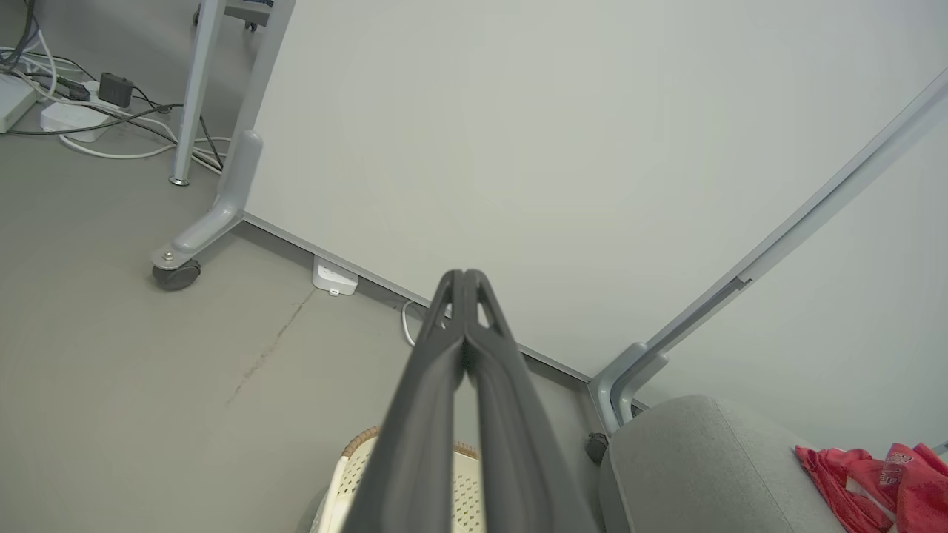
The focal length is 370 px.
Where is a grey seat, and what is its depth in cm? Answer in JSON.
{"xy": [702, 474], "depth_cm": 52.7}
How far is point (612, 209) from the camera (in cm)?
69.4
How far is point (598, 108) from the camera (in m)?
0.601
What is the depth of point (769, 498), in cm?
46.0
